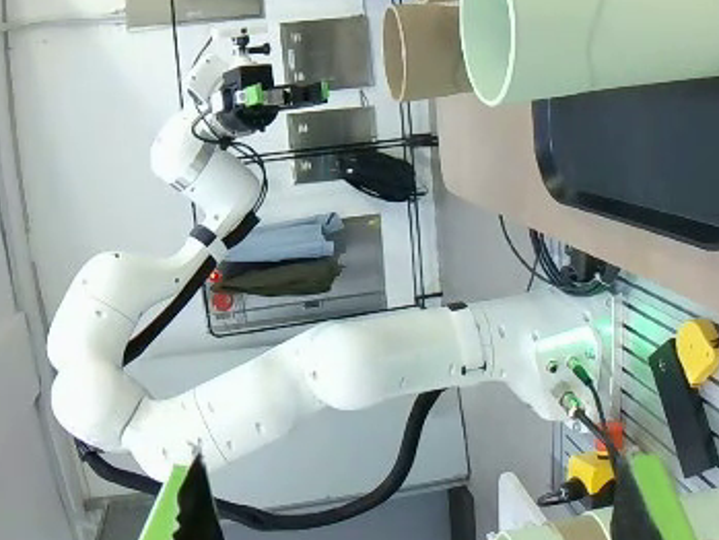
(1) If I'm looking through this camera, how far away is the spot at [75, 260]? A rough figure will do.
Solution: The camera is 4.1 metres from the spot at [75, 260].
(2) depth from camera for the spot at [85, 159]
A rough figure will do.
Solution: It's roughly 4.0 metres from the lens.
(3) Could you tell me how far apart the spot at [701, 54] and the spot at [85, 159] really are? A rough figure will do.
Solution: Roughly 4.1 metres in a straight line.
(4) the spot at [297, 122] further from lens than the spot at [701, 54]
Solution: Yes
(5) I'd like to know the distance between the spot at [25, 532] and the spot at [297, 122]. A rough figure will do.
Solution: Somewhere around 2.7 metres.
